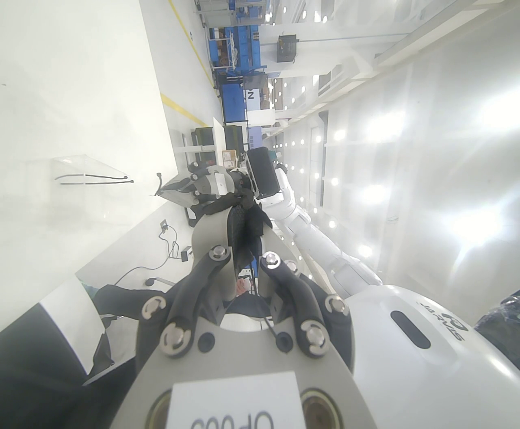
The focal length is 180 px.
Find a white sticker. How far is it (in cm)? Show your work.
Pixel: (266, 401)
Edge pixels: (171, 400), (300, 400)
Size in the image = 300 - 171 = 129 px
Actual size ~ 3.4 cm
Distance from the camera = focal length * actual size / size in the image = 180 * 3.4 / 129 = 4.7 cm
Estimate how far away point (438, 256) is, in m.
3.49
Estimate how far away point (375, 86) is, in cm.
422.1
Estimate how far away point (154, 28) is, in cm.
202.9
